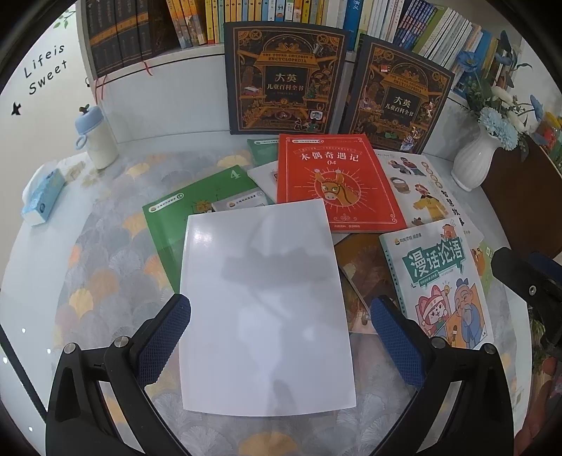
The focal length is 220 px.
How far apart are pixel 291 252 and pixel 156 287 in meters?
0.162

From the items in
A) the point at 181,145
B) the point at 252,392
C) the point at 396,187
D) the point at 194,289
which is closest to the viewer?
the point at 252,392

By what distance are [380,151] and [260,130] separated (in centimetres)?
23.7

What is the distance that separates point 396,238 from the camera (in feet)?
0.731

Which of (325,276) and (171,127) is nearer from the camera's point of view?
(325,276)

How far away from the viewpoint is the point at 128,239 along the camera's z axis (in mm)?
248

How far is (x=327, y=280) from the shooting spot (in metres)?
0.204

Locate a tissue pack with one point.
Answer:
(44,196)

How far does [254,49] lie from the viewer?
249mm

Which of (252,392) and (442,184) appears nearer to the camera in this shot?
(252,392)

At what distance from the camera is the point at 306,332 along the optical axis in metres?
0.185

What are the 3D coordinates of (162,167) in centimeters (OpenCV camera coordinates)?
(-21.2, -12.0, 33.9)

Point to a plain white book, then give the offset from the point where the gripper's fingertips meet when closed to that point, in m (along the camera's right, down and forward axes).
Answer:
(265,305), offset (-0.013, 0.035, 0.070)

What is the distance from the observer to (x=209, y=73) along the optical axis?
299 mm

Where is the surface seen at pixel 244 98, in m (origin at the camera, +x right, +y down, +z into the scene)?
(-0.062, -0.244, 0.332)

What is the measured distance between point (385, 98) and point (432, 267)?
306 mm

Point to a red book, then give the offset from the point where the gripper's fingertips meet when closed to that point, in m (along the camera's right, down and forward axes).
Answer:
(337, 182), offset (0.083, -0.106, 0.161)

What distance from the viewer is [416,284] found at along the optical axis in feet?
0.668

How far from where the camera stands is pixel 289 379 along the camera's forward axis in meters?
0.167

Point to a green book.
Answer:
[197, 214]

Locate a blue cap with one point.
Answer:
[89, 121]

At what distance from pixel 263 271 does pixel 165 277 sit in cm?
11.9
